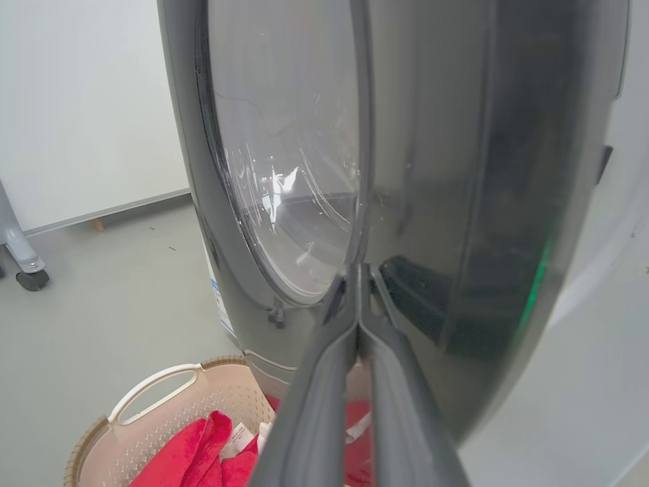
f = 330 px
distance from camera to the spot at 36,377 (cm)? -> 57.9 cm.
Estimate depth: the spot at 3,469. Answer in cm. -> 42.7 cm.
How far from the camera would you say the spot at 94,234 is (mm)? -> 1109 mm.
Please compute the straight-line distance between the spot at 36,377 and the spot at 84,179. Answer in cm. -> 55.3 cm.
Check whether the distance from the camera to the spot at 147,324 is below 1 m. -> Yes.
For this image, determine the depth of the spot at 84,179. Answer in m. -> 0.927 m.
